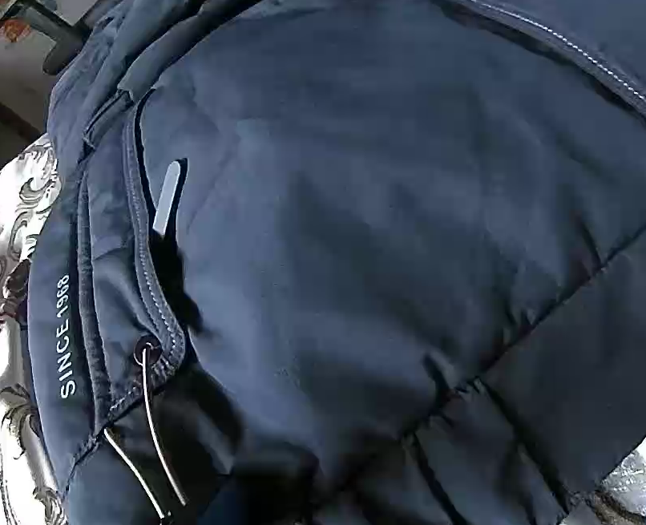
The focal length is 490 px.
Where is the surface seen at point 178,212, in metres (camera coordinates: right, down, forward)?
(-0.043, -0.015, 0.139)

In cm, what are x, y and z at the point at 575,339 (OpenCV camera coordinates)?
(4.9, 1.4, 8.5)

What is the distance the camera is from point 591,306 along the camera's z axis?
0.086 metres

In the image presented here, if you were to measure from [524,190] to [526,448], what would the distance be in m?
0.053

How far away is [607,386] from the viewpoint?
0.265 ft

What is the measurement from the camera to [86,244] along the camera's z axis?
0.159m

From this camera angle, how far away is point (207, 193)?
0.133 metres

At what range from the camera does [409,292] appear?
9.5cm

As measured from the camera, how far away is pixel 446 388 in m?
0.088

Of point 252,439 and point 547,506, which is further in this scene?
point 252,439

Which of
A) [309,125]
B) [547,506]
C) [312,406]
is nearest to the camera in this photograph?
[547,506]

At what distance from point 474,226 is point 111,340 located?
98 millimetres

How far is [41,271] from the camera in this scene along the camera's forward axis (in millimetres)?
176

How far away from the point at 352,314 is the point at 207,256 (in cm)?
4.6

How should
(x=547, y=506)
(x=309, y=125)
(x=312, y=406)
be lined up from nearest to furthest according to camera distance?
(x=547, y=506) → (x=312, y=406) → (x=309, y=125)

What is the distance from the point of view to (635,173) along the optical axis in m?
0.091

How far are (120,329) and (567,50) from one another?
0.137 m

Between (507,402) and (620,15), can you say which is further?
(620,15)

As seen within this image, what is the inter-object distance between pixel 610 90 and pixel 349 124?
0.064 metres

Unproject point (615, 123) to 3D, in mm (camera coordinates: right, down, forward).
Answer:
(65, -35, 96)

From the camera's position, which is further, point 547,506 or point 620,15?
point 620,15

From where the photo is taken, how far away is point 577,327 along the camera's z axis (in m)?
0.086

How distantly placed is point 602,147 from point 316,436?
8.8 cm
